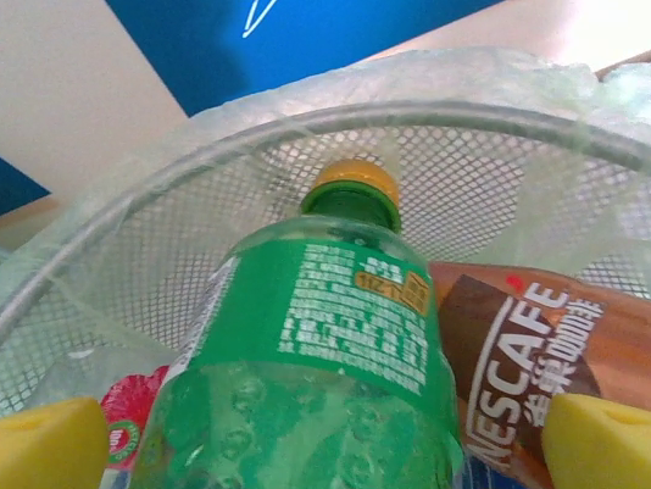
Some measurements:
Nearer to camera: the brown Nescafe bottle seen at (547,354), or the green bottle seen at (328,365)? Reply in plain English.
=> Going with the green bottle.
what depth is point (593,471) at
Reply in plain English.
=> Maybe 0.079 m.
How far away from the viewer does point (218,446) sit? Reply in plain English.
=> Approximately 0.076 m.
How far off is point (618,12) from whoever took this picture? Reply in plain English.
=> Depth: 0.398 m.
Who's closer to the camera, point (595,276) or point (240,442)? Reply in plain English.
=> Point (240,442).
Would you say point (547,96) is behind point (195,12), depth-wise, from the camera's view? Write 1 for yes and 0 for no.
=> 0
Distance between point (240,442) and the brown Nescafe bottle seen at (547,354) please
Reply in plain English.
=> Around 0.071 m.
